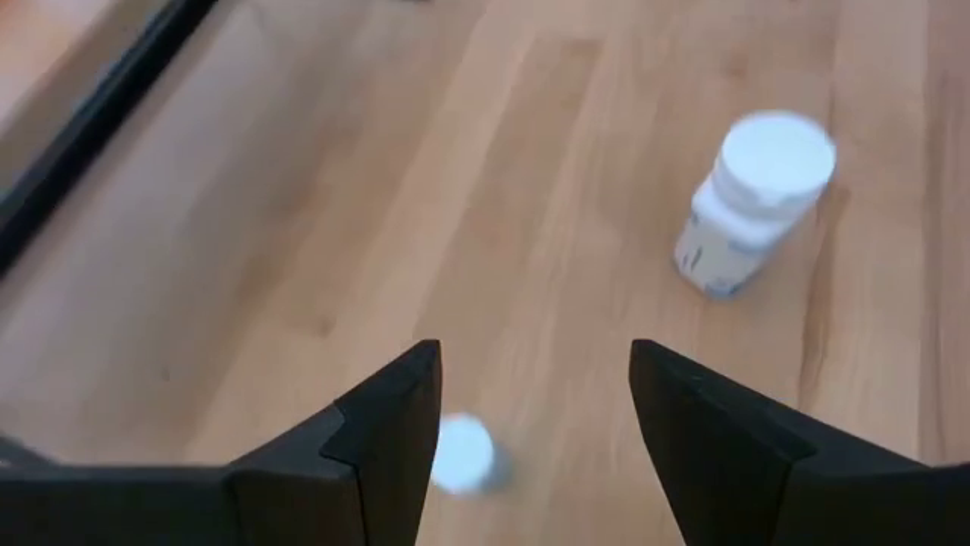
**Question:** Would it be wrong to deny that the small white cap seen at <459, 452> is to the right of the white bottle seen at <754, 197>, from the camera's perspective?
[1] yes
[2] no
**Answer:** 2

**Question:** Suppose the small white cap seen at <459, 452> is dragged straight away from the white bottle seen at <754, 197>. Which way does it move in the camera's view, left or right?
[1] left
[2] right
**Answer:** 1

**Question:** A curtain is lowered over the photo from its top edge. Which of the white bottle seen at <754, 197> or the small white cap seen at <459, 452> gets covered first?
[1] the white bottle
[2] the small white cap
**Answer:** 1

